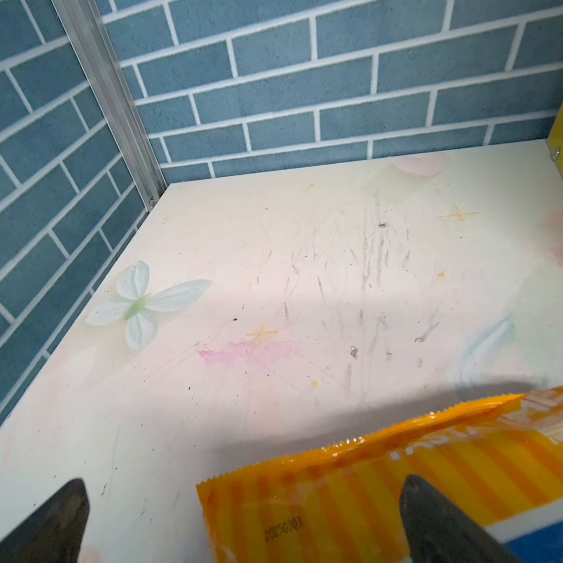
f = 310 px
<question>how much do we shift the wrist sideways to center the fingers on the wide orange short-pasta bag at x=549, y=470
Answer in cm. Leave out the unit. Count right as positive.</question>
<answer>11.0</answer>
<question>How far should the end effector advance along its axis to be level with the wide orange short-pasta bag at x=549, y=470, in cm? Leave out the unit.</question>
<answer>1.3</answer>
